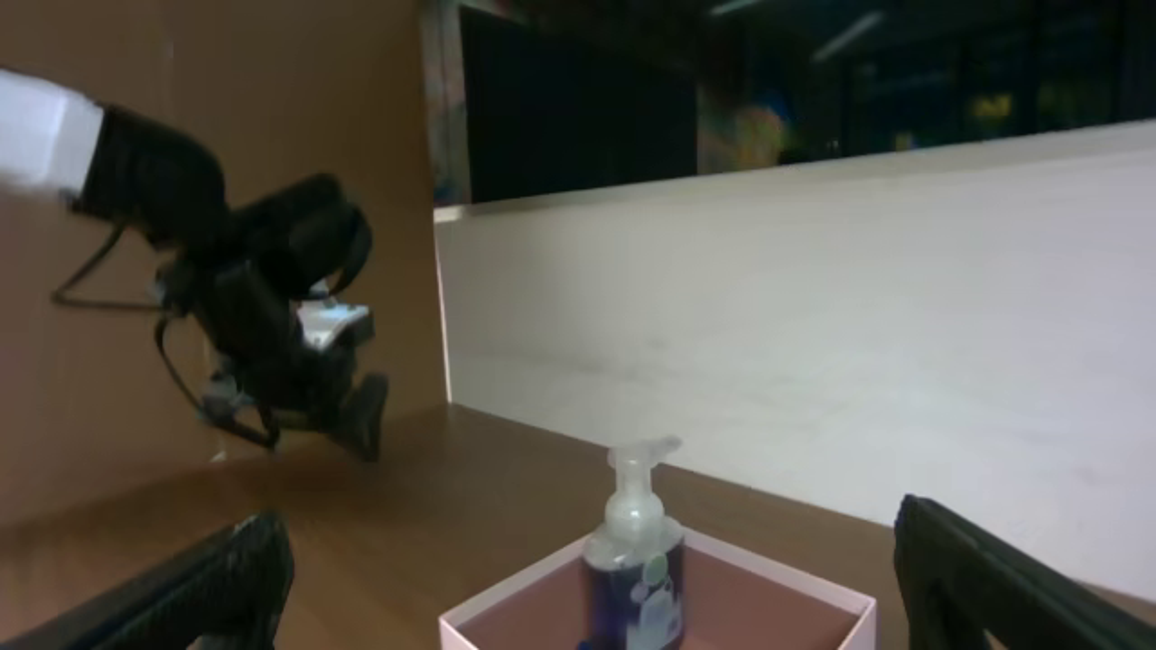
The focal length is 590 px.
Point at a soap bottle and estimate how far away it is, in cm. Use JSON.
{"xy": [633, 553], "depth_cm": 40.8}
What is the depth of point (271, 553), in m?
0.081
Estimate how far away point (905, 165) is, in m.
0.562
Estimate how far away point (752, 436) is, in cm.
72.3
